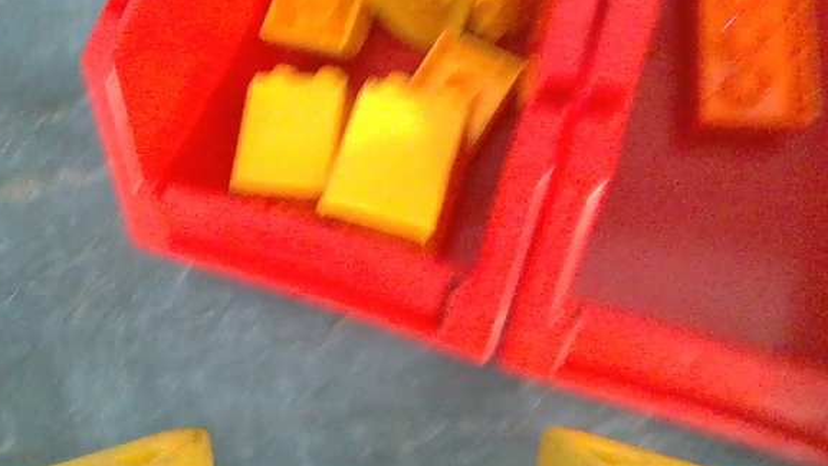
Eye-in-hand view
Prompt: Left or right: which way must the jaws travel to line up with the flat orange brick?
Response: Right

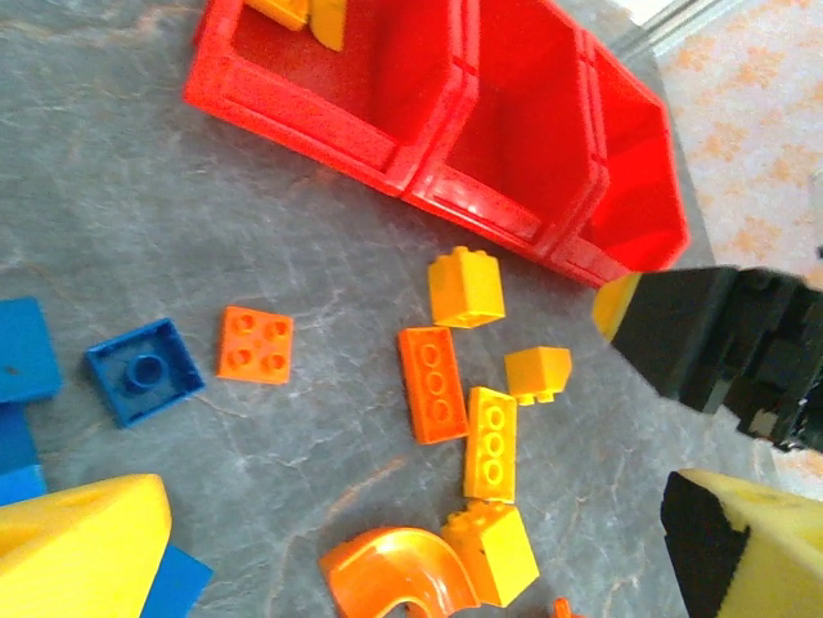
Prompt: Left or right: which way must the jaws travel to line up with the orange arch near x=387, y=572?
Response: Left

